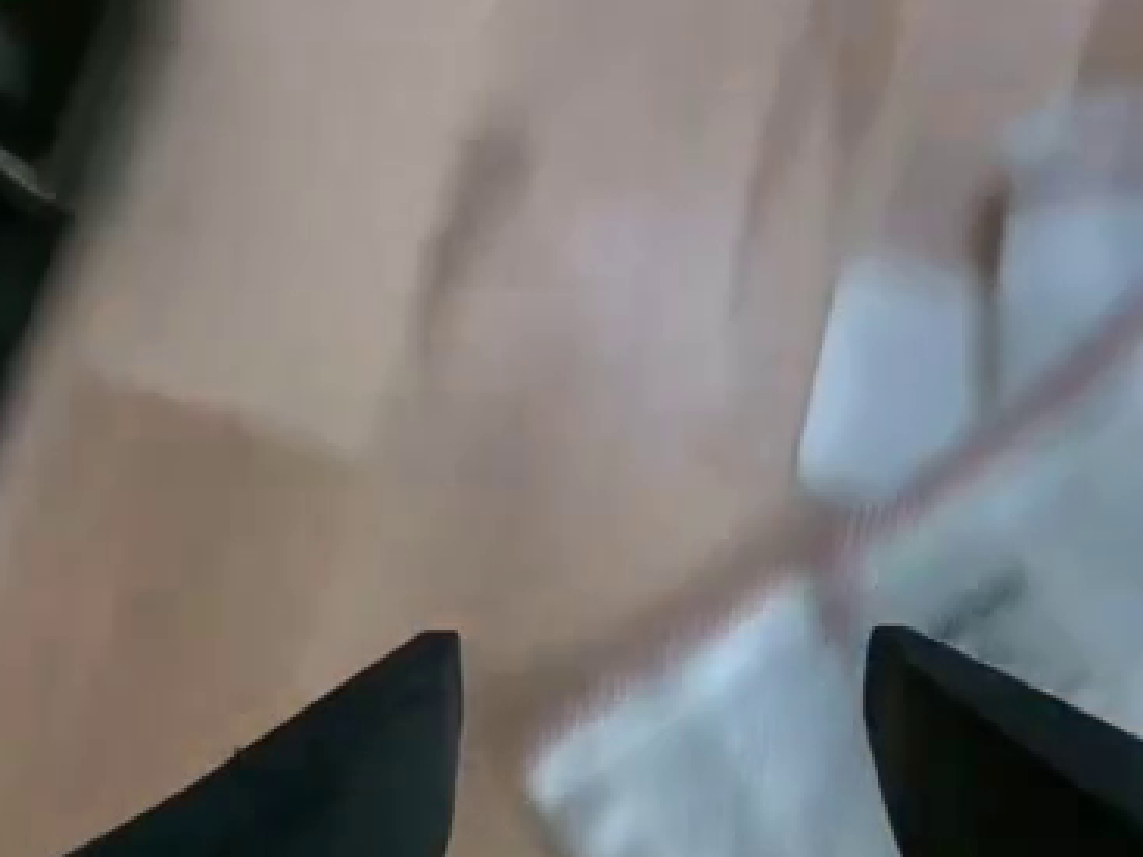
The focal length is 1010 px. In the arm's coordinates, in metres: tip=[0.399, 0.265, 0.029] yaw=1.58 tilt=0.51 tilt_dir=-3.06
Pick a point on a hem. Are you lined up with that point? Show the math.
Hem: pixel (736, 733)
Going straight down, the gripper lands at: (660, 671)
Offset right in the picture ≈ 0.010 m
Offset up in the picture ≈ -0.008 m
Picture right, in the arm's axes = (cos(yaw), sin(yaw)) = (cos(1.58), sin(1.58)) = (-0.009, 1.000)
Picture up, in the arm's axes = (-sin(yaw), cos(yaw)) = (-1.000, -0.009)
Move = offset right * picture right + offset up * picture up = 0.010 * (-0.009, 1.000) + (-0.008) * (-1.000, -0.009) = (0.008, 0.010) m
Target = tip + move = (0.399, 0.265) + (0.008, 0.010) = (0.407, 0.275) m
Distance to move = sqrt(0.008^2 + 0.010^2) = 0.013 m
Lined up (within 0.02 m)? 0.013 < 0.02, so yes
